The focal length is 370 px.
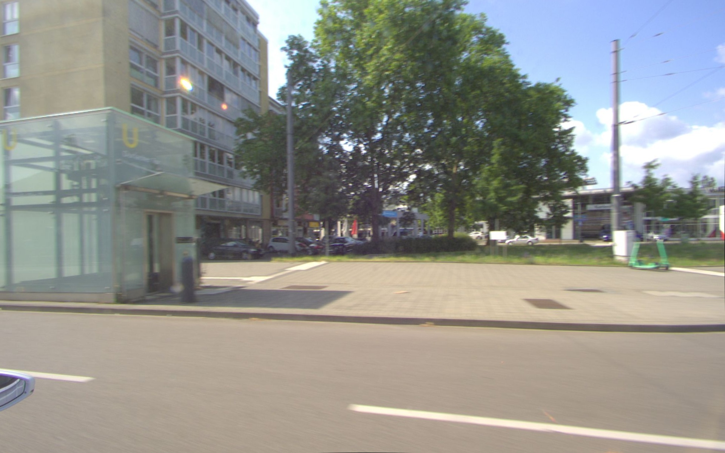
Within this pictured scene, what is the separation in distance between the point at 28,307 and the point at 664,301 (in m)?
14.4

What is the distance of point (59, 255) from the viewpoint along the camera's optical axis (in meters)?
8.88

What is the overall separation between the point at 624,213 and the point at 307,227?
122 feet

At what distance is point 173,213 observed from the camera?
1093 cm

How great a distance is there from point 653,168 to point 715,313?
2050 centimetres

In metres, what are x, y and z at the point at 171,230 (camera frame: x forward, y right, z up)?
(10.81, -5.59, 0.08)

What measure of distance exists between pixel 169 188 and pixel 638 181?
25.8m

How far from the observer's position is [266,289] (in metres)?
10.8

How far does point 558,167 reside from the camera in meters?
37.6

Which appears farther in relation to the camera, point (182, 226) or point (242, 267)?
point (242, 267)

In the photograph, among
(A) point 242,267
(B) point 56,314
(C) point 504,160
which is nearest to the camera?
(B) point 56,314

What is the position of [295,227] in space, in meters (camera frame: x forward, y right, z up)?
(49.76, -9.04, 0.81)

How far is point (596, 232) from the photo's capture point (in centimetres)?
5792

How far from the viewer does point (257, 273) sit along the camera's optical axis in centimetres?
1496

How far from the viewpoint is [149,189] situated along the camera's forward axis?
9747 mm

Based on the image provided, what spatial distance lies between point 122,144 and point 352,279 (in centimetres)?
765

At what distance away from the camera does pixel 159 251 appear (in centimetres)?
1046

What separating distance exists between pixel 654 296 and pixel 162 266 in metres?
12.9

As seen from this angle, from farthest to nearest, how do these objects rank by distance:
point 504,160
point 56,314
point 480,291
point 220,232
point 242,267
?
point 220,232
point 504,160
point 242,267
point 480,291
point 56,314

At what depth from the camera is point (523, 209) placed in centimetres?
3460

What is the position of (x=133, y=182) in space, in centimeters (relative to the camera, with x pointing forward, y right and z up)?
(867, -538, 115)

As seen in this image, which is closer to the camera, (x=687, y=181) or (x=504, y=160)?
(x=504, y=160)

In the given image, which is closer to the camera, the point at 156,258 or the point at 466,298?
the point at 466,298
